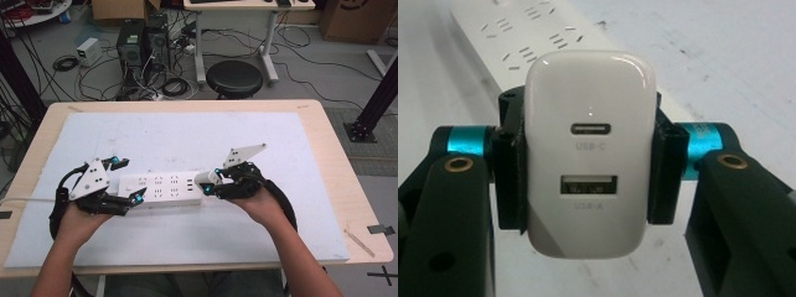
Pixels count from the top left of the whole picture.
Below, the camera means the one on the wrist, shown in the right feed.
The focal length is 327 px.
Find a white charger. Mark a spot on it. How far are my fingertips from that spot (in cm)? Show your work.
Where the fingertips would meet: pixel (575, 148), depth ≈ 11.2 cm
White charger: pixel (590, 153), depth ≈ 8.8 cm
Forward = object depth - fingertip depth = 8.8 - 11.2 = -2.4 cm
Right of the fingertips ≈ 0.2 cm
Down from the fingertips ≈ 0.0 cm
Distance = √(forward² + right² + down²) = √((-2.4)² + 0.2² + 0.0²) = 2.4 cm
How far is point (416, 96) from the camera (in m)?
0.263
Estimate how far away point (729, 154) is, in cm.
7.6
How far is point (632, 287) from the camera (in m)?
0.166
